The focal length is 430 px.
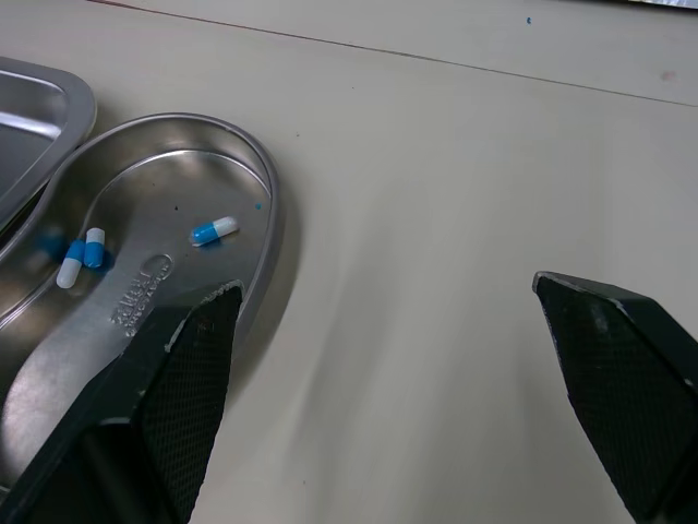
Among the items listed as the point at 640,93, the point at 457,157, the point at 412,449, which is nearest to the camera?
the point at 412,449

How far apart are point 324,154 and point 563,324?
0.15m

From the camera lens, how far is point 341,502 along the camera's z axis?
5.34 inches

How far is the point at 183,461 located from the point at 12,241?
0.16m

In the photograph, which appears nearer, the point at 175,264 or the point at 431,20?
the point at 175,264

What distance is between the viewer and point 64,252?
0.626 ft

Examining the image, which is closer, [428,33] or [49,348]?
[49,348]

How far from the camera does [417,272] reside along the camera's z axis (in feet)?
0.58

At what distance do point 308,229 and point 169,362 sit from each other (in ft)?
0.43

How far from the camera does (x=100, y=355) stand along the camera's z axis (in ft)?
0.55

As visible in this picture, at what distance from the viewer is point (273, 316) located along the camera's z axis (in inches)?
6.67

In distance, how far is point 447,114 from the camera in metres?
0.23

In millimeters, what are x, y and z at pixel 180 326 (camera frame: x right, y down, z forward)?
(-28, 10, 69)

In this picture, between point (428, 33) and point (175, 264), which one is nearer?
point (175, 264)

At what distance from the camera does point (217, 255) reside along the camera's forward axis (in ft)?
0.62

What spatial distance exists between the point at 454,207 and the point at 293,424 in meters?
0.12

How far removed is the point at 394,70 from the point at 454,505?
0.22 metres

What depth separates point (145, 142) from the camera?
8.31 inches

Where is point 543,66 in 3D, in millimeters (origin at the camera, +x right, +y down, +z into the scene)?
(113, -115, 247)

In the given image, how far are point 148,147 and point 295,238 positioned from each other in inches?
3.64

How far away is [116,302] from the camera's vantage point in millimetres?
180

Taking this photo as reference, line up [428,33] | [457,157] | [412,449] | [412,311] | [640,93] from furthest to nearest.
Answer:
[428,33], [640,93], [457,157], [412,311], [412,449]

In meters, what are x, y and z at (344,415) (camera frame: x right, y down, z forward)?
(-0.002, 0.054, 0.149)
